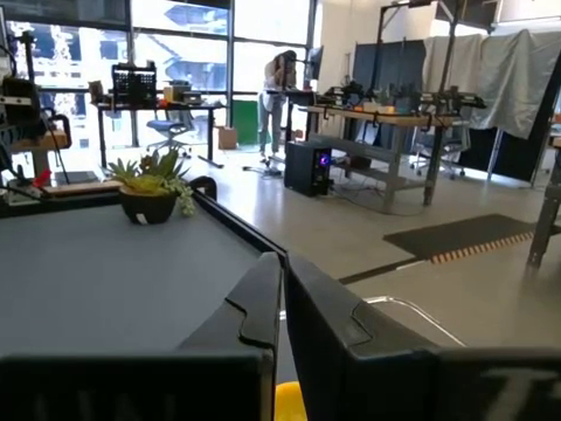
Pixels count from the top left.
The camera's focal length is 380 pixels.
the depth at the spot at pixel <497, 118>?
Estimated at 464 cm.
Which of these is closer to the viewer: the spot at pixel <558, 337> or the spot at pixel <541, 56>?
The spot at pixel <558, 337>.
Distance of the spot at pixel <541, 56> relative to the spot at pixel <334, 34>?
225 cm
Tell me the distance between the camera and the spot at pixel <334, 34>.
Estimated at 473 cm.
